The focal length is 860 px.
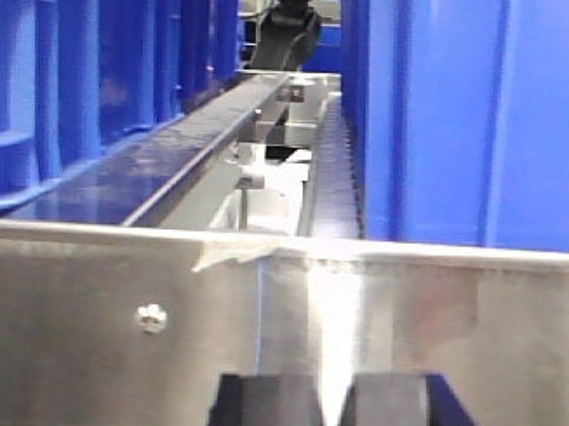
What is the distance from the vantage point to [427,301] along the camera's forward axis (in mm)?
247

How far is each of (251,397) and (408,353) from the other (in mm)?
154

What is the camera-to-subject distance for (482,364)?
0.823 feet

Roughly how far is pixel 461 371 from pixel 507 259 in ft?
0.12

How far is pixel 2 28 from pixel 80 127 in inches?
3.52

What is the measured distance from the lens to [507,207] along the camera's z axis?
266 millimetres

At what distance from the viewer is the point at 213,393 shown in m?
0.26

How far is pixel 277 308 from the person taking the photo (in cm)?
25.1

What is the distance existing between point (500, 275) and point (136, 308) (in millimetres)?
105

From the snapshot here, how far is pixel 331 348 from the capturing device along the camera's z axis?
0.831ft

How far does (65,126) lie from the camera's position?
0.38 metres

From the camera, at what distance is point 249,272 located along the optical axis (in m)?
0.25

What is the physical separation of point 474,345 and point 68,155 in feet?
0.69

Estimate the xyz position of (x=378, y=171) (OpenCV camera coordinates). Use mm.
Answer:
(32, -14, 294)

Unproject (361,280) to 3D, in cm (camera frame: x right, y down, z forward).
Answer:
(2.2, 2.0, 24.7)

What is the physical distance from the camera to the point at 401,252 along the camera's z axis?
24.4 cm

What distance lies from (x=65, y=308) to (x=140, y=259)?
0.086 feet

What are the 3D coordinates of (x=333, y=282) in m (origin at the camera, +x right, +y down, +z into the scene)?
(0.014, 0.020, 0.248)
